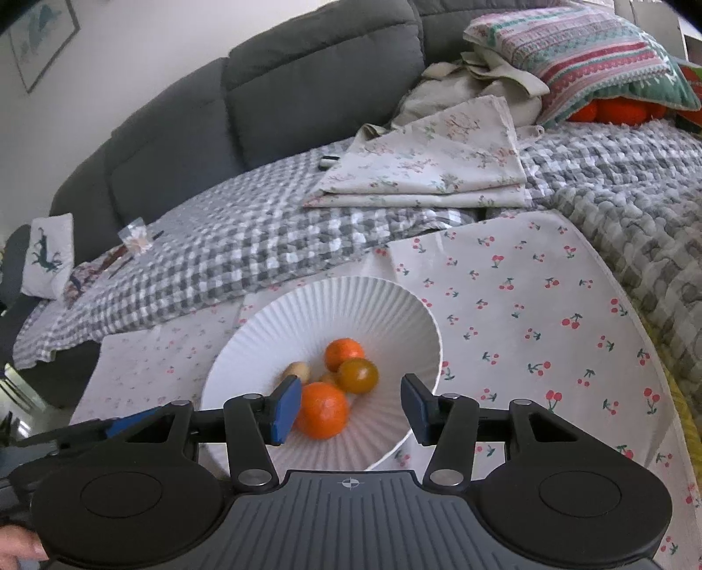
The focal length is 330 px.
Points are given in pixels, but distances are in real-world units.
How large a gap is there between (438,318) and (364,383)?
0.10 meters

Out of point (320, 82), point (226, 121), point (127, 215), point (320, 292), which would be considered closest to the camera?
point (320, 292)

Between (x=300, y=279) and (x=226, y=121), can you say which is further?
(x=226, y=121)

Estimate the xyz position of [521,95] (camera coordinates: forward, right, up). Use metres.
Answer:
(0.376, 0.259, 0.317)

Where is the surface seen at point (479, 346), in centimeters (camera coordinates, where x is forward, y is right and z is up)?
(25.5, 10.5, -3.6)

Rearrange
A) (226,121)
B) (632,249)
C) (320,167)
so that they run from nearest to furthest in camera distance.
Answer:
(632,249) < (320,167) < (226,121)

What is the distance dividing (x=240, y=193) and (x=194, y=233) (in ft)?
0.61

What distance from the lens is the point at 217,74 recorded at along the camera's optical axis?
79.2 cm

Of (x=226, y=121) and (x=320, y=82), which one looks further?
(x=226, y=121)

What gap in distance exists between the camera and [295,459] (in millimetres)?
218

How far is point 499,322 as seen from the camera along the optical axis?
25.9 cm

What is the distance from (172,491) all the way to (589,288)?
0.29m

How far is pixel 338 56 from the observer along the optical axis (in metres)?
0.67

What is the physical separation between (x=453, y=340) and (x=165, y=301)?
0.45m

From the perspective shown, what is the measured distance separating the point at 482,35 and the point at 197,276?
2.228 ft

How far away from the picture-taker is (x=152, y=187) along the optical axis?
0.92m

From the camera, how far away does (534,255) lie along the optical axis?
0.28 meters

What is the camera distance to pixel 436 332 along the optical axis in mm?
236

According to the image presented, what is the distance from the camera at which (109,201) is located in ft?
3.17

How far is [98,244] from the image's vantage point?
3.332 feet

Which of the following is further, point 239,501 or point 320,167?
point 320,167

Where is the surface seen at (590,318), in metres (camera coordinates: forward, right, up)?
(0.208, 0.187, -0.012)

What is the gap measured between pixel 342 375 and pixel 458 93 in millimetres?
527
